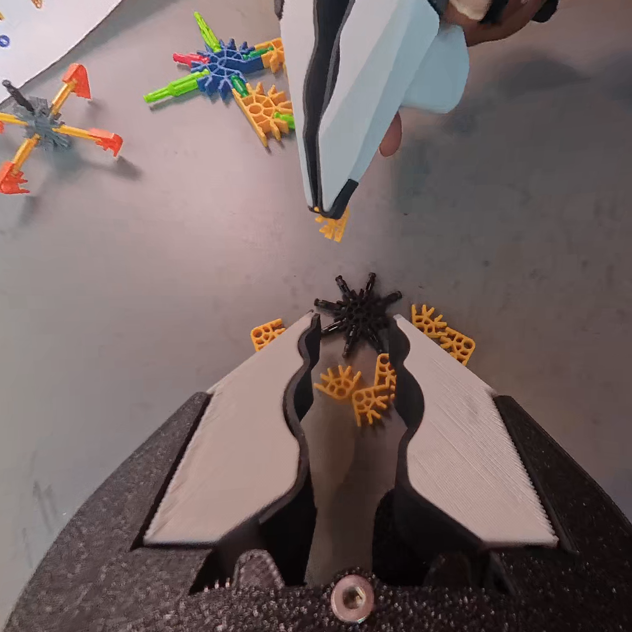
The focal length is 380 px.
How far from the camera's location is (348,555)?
127 millimetres

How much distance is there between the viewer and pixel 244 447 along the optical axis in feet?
0.26

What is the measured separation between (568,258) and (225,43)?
225 mm

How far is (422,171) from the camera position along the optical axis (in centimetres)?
19.5

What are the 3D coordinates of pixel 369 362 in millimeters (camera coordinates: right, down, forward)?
(24, 21, 157)

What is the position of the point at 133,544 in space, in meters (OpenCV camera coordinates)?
(-0.030, 0.038, 0.062)

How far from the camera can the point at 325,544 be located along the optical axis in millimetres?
130

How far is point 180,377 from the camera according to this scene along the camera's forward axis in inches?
6.45

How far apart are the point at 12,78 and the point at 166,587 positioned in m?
0.29

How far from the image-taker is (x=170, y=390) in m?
0.16

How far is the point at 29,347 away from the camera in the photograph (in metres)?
0.18

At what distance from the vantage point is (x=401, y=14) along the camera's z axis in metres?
0.11

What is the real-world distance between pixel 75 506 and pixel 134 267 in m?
0.10

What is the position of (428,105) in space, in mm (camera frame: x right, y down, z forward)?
(43, -76, 146)

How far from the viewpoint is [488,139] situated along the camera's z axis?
19.9 cm
